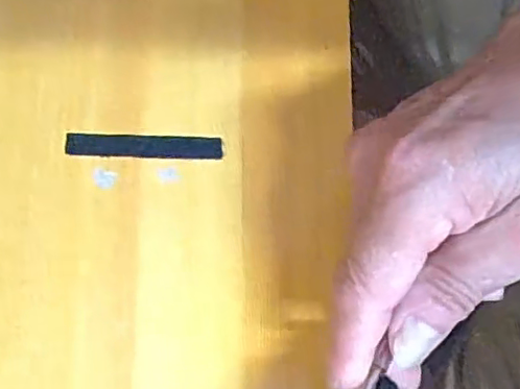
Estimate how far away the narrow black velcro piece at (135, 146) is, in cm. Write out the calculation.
Endpoints: (65, 144), (222, 149)
Physical size ≈ 7.3 cm
Size in the image = sqrt((222 - 65)^2 + (149 - 144)^2) = 157 px
Focal length ≈ 630 px
Depth = focal length * physical size / size in the image = 630 * 7.3 / 157 = 29.3 cm
